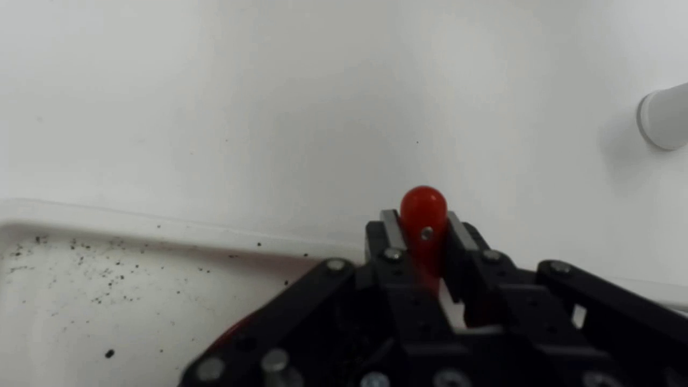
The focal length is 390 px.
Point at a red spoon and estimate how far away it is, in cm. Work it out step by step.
Pixel: (424, 207)
Edges: (421, 269), (425, 186)
Size in pixels = sqrt((425 - 421)**2 + (269 - 186)**2) = 83 px
Actual size ~ 3.4 cm
Distance = focal length * actual size / size in pixels = 390 * 3.4 / 83 = 16.0 cm
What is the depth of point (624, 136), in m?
0.287
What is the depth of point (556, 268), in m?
0.122
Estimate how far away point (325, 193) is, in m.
0.247
